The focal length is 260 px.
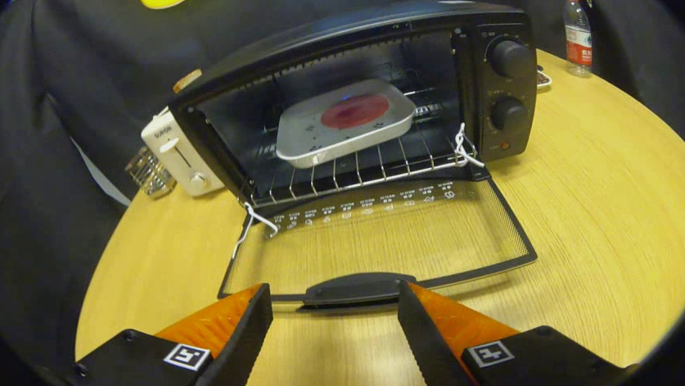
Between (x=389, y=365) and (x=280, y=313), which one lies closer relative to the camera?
(x=389, y=365)

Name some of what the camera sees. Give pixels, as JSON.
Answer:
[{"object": "water bottle", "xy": [576, 36]}]

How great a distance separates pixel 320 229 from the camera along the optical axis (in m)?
0.252

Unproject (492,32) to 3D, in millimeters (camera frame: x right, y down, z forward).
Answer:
(119, -141, 142)

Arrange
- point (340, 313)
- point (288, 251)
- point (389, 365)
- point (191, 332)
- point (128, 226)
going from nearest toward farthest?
point (191, 332), point (389, 365), point (340, 313), point (288, 251), point (128, 226)

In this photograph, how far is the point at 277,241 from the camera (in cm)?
25.2

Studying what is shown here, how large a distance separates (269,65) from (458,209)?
0.210 meters

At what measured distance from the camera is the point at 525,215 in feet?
0.647

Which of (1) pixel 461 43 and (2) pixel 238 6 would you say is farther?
(2) pixel 238 6

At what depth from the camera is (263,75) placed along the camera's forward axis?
0.551 feet

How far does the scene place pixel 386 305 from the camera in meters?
0.178

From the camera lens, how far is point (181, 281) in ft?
0.784

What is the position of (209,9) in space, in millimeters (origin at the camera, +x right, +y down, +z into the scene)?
(-312, -484, 401)

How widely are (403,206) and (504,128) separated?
0.129 m

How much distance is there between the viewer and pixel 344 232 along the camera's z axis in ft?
0.796

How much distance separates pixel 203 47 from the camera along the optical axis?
1.576 feet

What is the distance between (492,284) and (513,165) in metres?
0.155

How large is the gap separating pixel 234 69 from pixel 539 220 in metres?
0.294
